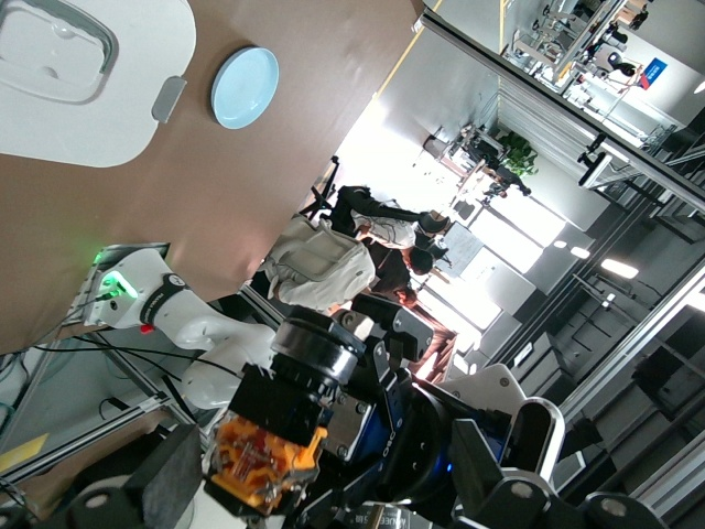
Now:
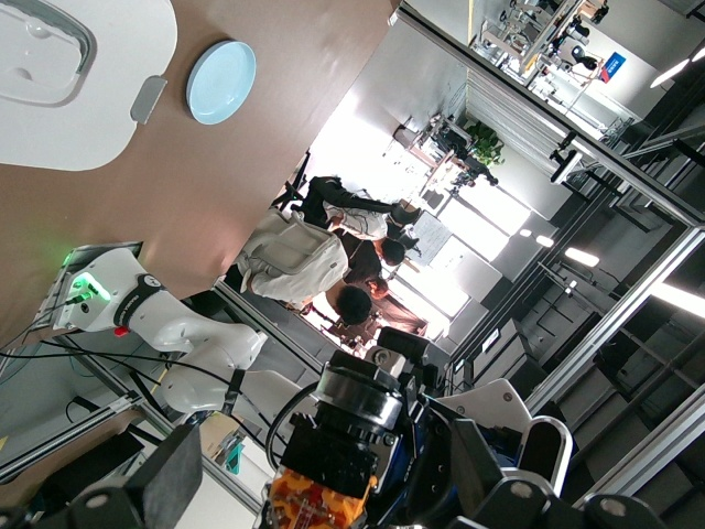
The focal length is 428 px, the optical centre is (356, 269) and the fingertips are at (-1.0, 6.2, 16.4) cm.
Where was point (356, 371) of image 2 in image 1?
[311, 323]
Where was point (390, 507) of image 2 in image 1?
[360, 476]
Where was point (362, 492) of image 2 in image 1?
[308, 440]
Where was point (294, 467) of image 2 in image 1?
[240, 412]
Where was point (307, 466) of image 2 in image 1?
[253, 411]
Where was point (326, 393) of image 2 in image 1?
[280, 344]
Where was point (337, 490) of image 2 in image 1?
[279, 435]
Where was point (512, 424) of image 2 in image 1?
[504, 408]
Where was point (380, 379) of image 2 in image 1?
[336, 333]
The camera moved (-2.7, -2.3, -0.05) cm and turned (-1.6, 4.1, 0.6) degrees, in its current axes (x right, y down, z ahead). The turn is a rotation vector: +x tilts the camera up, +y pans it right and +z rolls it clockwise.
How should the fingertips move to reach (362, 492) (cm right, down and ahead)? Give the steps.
Match in image 1: (308, 440)
Lens distortion: small
Without the rotation = (308, 440) rotated by (1.6, -4.1, -0.6) degrees = (279, 429)
Disparity in x = 279 - 362 = -83 px
Pixels from centre = 279 - 356 = -77 px
Depth = (focal length * move right - pixels from centre * move ahead) / disparity = (428 * (-2.7) - (-77) * (-0.05)) / (-83) = (-1155.6 - 3.85) / (-83) = -1159.45 / (-83) = 14.0 cm
Right of the camera = (x - centre x) * depth / focal length = (362 - 356) * 14.0 / 428 = 0.2 cm
Down from the camera = (y - centre y) * depth / focal length = (492 - 269) * 14.0 / 428 = 7.3 cm
Offset = (right, down, depth) - fingertips = (0.2, 7.3, 14.0) - (-1.0, 6.2, 16.4) = (1.2, 1.1, -2.4) cm
Would closing now pinch that exact spot? maybe
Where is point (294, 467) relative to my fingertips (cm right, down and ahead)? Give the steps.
Match in image 1: (240, 412)
Lens distortion: small
Without the rotation = (240, 412) rotated by (1.6, -4.1, -0.6) degrees = (209, 403)
Disparity in x = 209 - 294 = -85 px
Pixels from centre = 209 - 356 = -147 px
Depth = (focal length * move right - pixels from centre * move ahead) / disparity = (428 * (-2.7) - (-147) * (-0.05)) / (-85) = (-1155.6 - 7.35) / (-85) = -1162.95 / (-85) = 13.7 cm
Right of the camera = (x - centre x) * depth / focal length = (294 - 356) * 13.7 / 428 = -2.0 cm
Down from the camera = (y - centre y) * depth / focal length = (467 - 269) * 13.7 / 428 = 6.3 cm
Offset = (right, down, depth) - fingertips = (-2.0, 6.3, 13.7) - (-1.0, 6.2, 16.4) = (-1.0, 0.1, -2.7) cm
Would closing now pinch that exact spot? maybe
